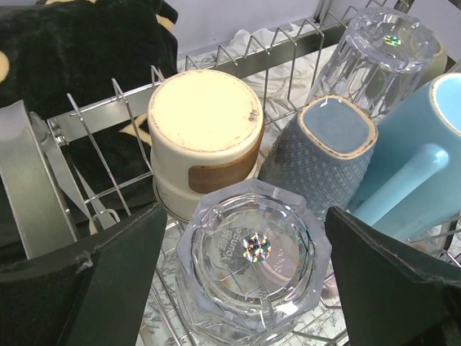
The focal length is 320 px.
Prompt: Suppose the image is cut down the middle and the two halves trade places. Would the light blue cup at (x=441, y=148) then sit in the right-hand half?
Options: yes | no
Response: no

Prompt: In this photo, which edge of the mug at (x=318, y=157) faces toward the light blue cup: left or right?
Options: left | right
Response: right

Prompt: Suppose you stand behind the camera facing the same way. Which shoulder, left or right, is the mug closer to?
Options: right | left
Response: right

